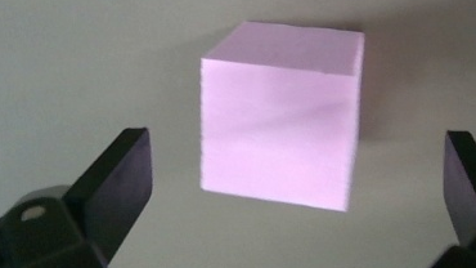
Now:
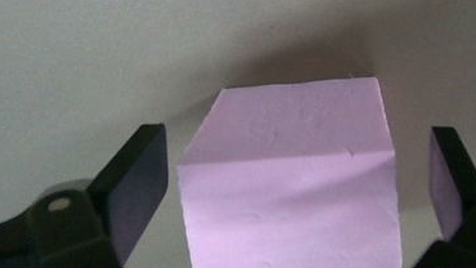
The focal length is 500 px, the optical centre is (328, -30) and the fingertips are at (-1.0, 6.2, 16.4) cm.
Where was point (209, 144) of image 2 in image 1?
[227, 51]
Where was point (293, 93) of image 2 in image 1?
[296, 32]
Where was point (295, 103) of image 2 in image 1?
[295, 38]
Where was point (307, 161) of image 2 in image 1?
[292, 72]
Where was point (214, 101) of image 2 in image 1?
[235, 27]
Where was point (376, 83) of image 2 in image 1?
[361, 36]
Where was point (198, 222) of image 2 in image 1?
[211, 102]
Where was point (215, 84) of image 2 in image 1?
[237, 18]
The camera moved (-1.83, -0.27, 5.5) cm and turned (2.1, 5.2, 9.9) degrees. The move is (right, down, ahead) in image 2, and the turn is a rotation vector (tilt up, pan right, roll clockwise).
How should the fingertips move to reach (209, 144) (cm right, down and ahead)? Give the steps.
In image 1: (227, 51)
Lens distortion: small
With the camera's turn undone = (227, 51) rotated by (-2.1, -5.2, -9.9) degrees = (196, 92)
Parallax in y = 92 - 144 = -52 px
Pixels from centre = 92 - (-30) = 122 px
Depth = (focal length * move down - pixels from centre * move ahead) / parallax = (500 * (-0.27) - 122 * 5.5) / (-52) = (-135 - 671) / (-52) = -806 / (-52) = 15.5 cm
Right of the camera = (x - centre x) * depth / focal length = (209 - 328) * 15.5 / 500 = -3.7 cm
Down from the camera = (y - centre y) * depth / focal length = (144 - (-30)) * 15.5 / 500 = 5.4 cm
From the fingertips = (right, down, depth) - fingertips = (-3.7, 5.4, 15.5) - (-1.0, 6.2, 16.4) = (-2.7, -0.8, -0.9) cm
Between the fingers? maybe
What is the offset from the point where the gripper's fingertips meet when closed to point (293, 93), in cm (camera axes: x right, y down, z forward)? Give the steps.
In image 1: (296, 32)
Lens distortion: small
With the camera's turn undone = (296, 32) rotated by (-2.1, -5.2, -9.9) degrees = (263, 60)
Parallax in y = 60 - 93 = -33 px
Pixels from centre = 60 - (-30) = 90 px
Depth = (focal length * move down - pixels from centre * move ahead) / parallax = (500 * (-0.27) - 90 * 5.5) / (-33) = (-135 - 495) / (-33) = -630 / (-33) = 19.1 cm
Right of the camera = (x - centre x) * depth / focal length = (293 - 328) * 19.1 / 500 = -1.3 cm
Down from the camera = (y - centre y) * depth / focal length = (93 - (-30)) * 19.1 / 500 = 4.7 cm
From the fingertips = (right, down, depth) - fingertips = (-1.3, 4.7, 19.1) - (-1.0, 6.2, 16.4) = (-0.3, -1.5, 2.7) cm
Between the fingers? no
